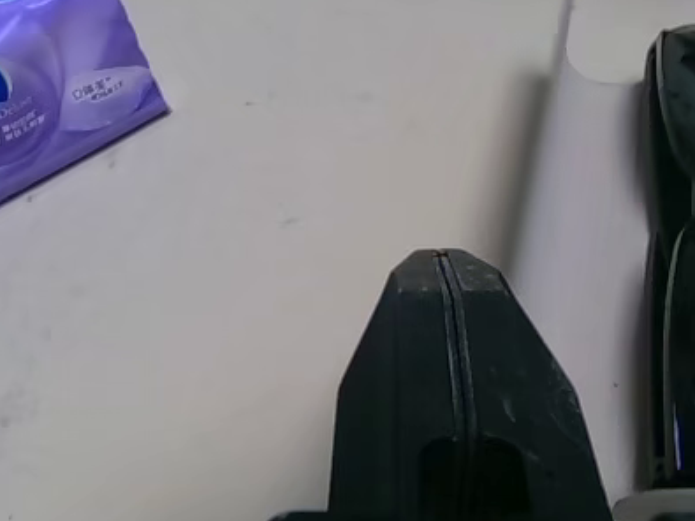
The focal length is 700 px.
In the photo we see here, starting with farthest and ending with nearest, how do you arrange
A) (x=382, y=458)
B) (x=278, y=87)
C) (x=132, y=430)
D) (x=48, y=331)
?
(x=278, y=87)
(x=48, y=331)
(x=132, y=430)
(x=382, y=458)

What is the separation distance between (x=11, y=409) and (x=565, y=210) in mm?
165

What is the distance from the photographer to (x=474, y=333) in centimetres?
9.4

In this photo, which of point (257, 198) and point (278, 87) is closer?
point (257, 198)

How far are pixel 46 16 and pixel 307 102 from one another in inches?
3.52

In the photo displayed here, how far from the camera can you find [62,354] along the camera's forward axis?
202mm

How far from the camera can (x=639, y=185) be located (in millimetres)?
200

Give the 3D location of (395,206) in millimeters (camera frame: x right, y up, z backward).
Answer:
(15, 17, -215)

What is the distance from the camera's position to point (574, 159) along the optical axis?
0.696ft

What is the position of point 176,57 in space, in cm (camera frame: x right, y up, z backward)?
(-7.1, 8.5, -29.1)

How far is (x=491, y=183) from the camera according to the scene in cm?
21.3

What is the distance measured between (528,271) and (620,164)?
5.0cm

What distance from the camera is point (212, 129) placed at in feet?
0.839

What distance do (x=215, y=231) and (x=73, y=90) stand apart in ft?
0.236

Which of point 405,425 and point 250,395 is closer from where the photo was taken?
point 405,425

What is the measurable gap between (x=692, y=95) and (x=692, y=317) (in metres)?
0.073

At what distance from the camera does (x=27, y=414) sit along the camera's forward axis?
0.191m

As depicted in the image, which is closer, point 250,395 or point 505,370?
point 505,370

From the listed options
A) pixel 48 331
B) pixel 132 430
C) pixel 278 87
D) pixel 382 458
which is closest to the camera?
pixel 382 458

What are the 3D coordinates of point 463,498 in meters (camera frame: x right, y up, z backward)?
(0.014, -0.028, -0.080)

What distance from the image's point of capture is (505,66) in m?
0.248

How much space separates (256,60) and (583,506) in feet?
0.789

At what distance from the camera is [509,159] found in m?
0.219
